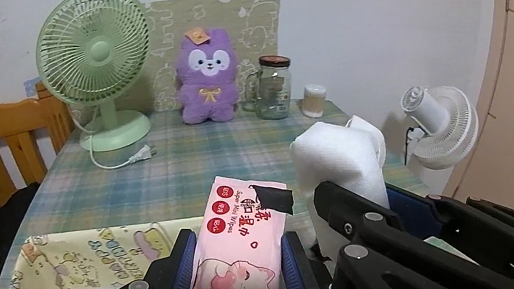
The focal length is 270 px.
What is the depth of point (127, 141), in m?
0.526
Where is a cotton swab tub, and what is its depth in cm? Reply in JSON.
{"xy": [314, 100], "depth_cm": 61.4}
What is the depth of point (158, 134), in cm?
56.4
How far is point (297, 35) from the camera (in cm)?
63.2
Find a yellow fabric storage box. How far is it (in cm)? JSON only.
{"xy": [67, 255], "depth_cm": 20.7}
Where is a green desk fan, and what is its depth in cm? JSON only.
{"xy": [98, 63], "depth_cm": 37.8}
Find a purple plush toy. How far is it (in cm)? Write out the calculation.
Location: (207, 76)
Endpoints: (176, 77), (236, 74)
Apparent size = √((236 − 176)² + (77 − 74)²) = 60 px
Real size ≈ 13.5 cm
Depth = focal length × real size / apparent size = 270 × 13.5 / 60 = 60.8 cm
